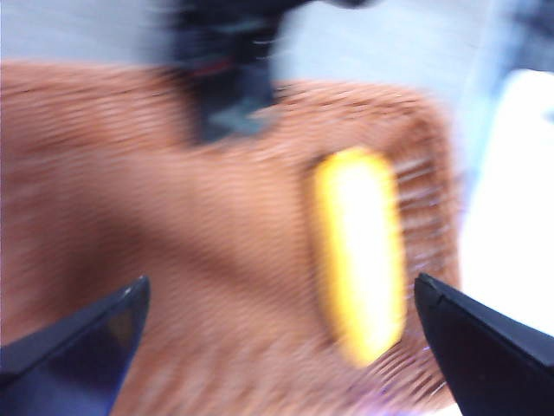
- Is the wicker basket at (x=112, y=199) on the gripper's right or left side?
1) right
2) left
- 2)
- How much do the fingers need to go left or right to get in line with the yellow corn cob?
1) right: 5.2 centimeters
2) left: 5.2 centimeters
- 1)
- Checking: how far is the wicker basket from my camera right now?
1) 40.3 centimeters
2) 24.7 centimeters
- 2)
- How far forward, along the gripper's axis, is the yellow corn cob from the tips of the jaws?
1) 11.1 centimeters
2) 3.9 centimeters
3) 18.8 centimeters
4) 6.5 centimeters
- 1)
